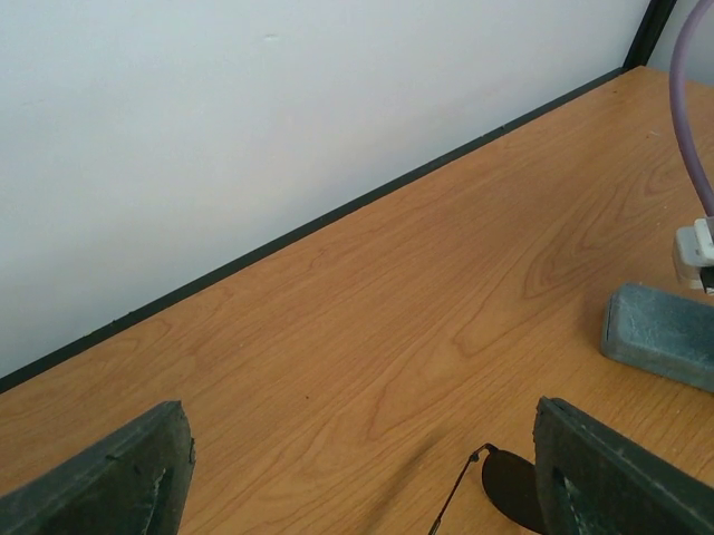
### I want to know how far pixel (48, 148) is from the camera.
~29.3 cm.

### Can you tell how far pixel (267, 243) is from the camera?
~47.7 cm.

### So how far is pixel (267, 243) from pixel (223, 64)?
~19.3 cm.

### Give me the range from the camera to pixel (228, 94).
~35.2 cm.

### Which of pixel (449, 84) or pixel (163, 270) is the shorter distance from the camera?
Pixel (163, 270).

